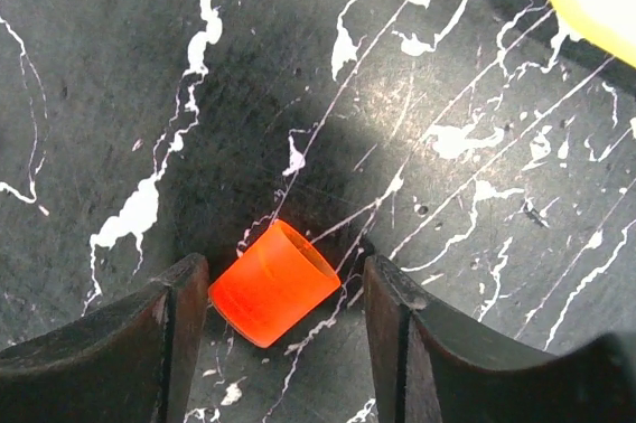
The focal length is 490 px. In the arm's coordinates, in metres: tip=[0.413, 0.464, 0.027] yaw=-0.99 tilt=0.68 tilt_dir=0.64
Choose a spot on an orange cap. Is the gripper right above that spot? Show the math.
Orange cap: pixel (279, 280)
Spot straight below the gripper: (283, 264)
Error right in the image ~ 0.000 m
Error up in the image ~ 0.000 m
Image right, in the arm's axes = (cos(yaw), sin(yaw)) = (cos(-0.99), sin(-0.99)) = (0.549, -0.836)
Image up, in the arm's axes = (-sin(yaw), cos(yaw)) = (0.836, 0.549)
Move = error right * image right + error up * image up = 0.000 * (0.549, -0.836) + 0.000 * (0.836, 0.549) = (0.000, 0.000) m
New position = tip + move = (0.413, 0.464) + (0.000, 0.000) = (0.413, 0.464) m
Length of the move = sqrt(0.000**2 + 0.000**2) = 0.000 m
Lined up (within 0.02 m)? 0.000 < 0.02, so yes
